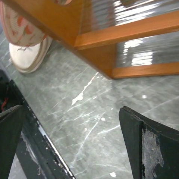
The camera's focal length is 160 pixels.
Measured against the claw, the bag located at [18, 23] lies left.
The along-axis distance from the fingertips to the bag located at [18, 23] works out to 0.24 meters.
